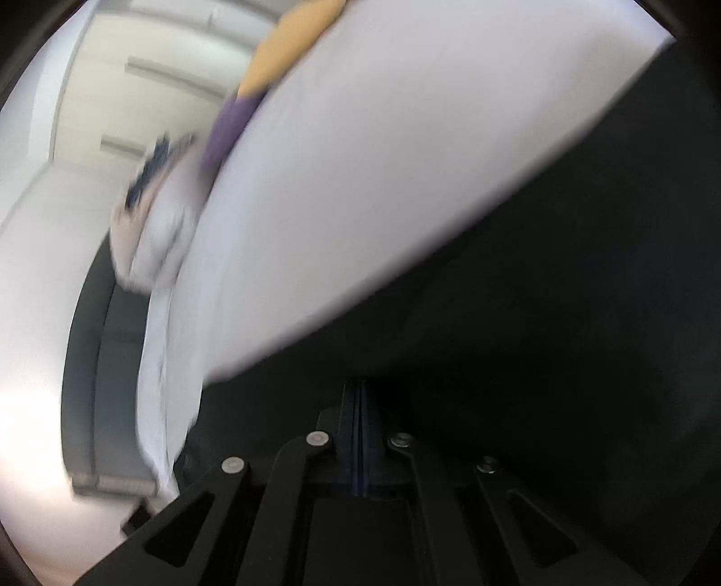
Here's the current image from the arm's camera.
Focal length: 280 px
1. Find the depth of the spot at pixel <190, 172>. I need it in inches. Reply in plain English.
The spot at pixel <190, 172> lies at roughly 30.8 in from the camera.
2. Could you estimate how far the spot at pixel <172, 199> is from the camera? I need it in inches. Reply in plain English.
In camera coordinates, the spot at pixel <172, 199> has a depth of 29.1 in.
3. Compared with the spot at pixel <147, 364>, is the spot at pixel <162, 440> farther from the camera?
No
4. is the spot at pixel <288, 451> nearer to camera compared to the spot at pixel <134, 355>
Yes
